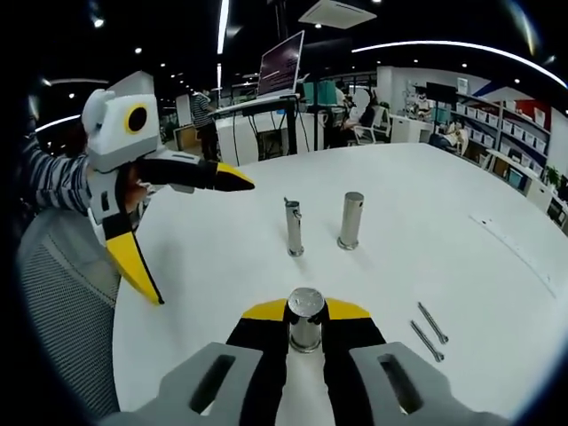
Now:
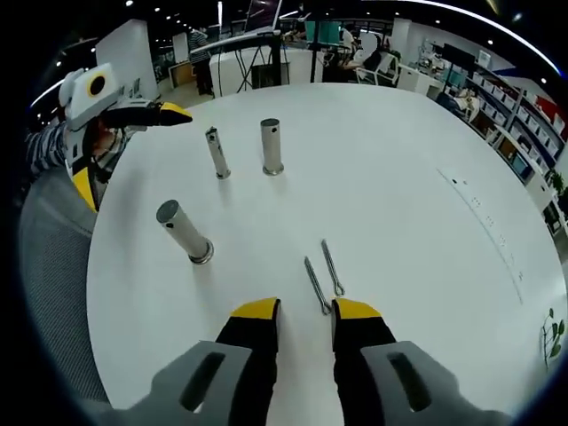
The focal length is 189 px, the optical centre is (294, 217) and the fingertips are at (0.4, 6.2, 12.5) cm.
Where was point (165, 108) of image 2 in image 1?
[222, 170]
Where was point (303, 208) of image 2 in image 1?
[391, 277]
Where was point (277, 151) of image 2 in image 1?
[355, 224]
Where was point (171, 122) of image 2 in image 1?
[229, 188]
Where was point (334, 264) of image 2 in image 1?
[434, 320]
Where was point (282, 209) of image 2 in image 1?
[373, 282]
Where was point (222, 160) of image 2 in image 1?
[298, 236]
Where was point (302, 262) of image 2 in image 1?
[408, 325]
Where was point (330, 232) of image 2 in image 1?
[421, 293]
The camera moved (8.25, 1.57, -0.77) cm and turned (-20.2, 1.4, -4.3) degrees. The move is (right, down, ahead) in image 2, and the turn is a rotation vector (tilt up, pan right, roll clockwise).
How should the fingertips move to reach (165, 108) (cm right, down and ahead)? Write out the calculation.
Same point in image 1: (222, 170)
Lens distortion: too large to triangulate
Estimated depth ≈ 15.9 cm
Right of the camera ≈ -15.7 cm
Down from the camera ≈ -13.2 cm
From the fingertips = (right, down, depth) − fingertips = (-15.7, -13.2, 15.9) − (0.4, 6.2, 12.5) = (-16.1, -19.4, 3.4) cm
Between the fingers? no
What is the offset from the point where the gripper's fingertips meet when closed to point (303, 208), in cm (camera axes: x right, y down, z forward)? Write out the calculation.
Same point in image 1: (391, 277)
Lens distortion: too large to triangulate
Estimated depth ≈ 18.9 cm
Right of the camera = (x − centre x) × depth ÷ focal length = (303 − 294) × 18.9 ÷ 189 = 0.9 cm
Down from the camera = (y − centre y) × depth ÷ focal length = (208 − 217) × 18.9 ÷ 189 = -0.9 cm
From the fingertips = (right, down, depth) − fingertips = (0.9, -0.9, 18.9) − (0.4, 6.2, 12.5) = (0.5, -7.1, 6.4) cm
Between the fingers? no
